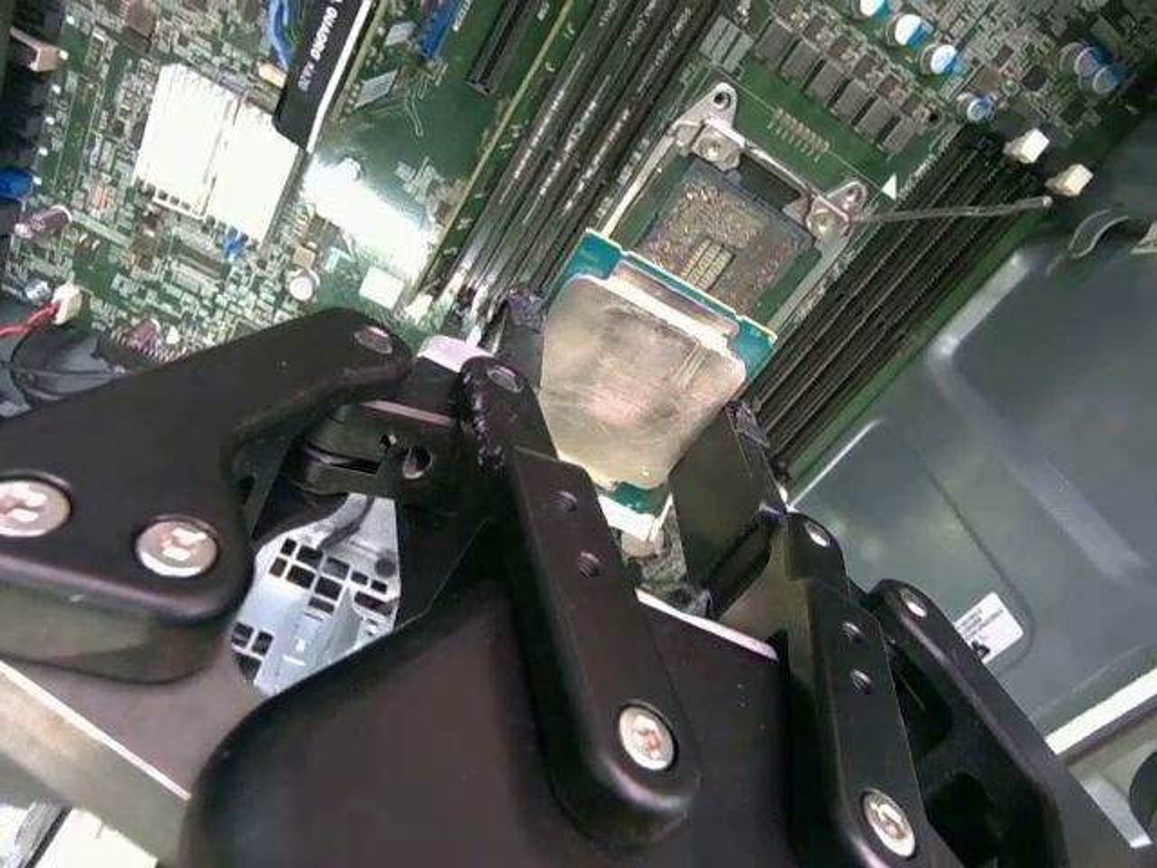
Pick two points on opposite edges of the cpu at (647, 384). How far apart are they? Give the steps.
True size ≈ 4.1 cm
Endpoints: (542, 324), (710, 420)
Size in pixels = √((710 − 542)² + (420 − 324)²) = 193 px
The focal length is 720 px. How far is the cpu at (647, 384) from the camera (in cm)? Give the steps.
Distance = focal length × true size / size in pixels = 720 × 4.1 / 193 = 15.3 cm
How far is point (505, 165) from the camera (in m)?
0.231
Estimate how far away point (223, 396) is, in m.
0.079
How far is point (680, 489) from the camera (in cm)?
15.3
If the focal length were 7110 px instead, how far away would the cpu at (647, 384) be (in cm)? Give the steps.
Distance = focal length × true size / size in pixels = 7110 × 4.1 / 193 = 151.0 cm
